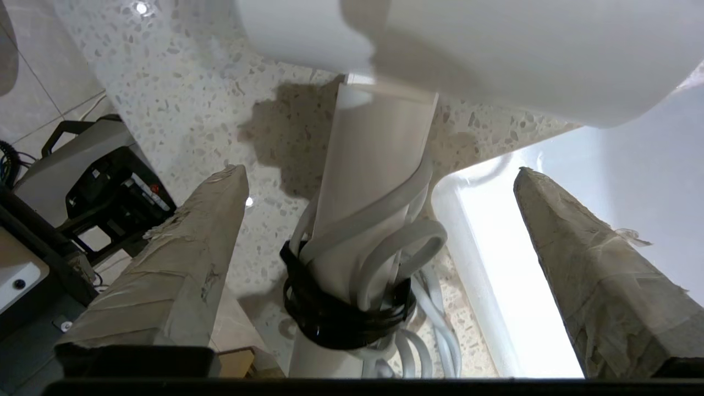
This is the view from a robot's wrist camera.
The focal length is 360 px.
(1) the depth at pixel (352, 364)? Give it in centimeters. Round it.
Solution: roughly 16 centimetres
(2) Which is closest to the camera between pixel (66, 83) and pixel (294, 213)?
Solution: pixel (294, 213)
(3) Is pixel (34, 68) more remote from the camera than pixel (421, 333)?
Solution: yes
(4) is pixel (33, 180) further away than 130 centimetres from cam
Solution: no
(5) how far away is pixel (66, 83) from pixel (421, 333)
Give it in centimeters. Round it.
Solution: roughly 137 centimetres
